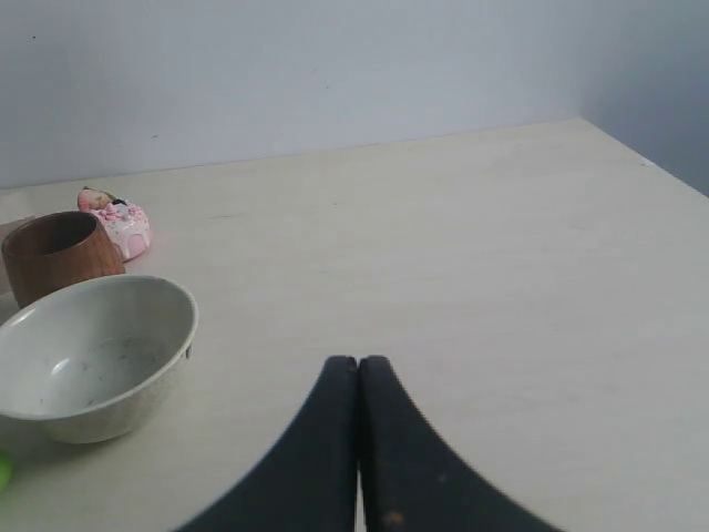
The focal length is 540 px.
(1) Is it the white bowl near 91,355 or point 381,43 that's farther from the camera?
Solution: point 381,43
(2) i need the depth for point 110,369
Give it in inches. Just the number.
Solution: 14.8
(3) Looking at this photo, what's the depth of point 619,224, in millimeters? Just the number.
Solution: 498
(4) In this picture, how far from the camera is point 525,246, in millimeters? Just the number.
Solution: 479
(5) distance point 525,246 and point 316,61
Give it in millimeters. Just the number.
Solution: 334
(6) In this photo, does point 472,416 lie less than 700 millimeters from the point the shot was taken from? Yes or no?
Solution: yes
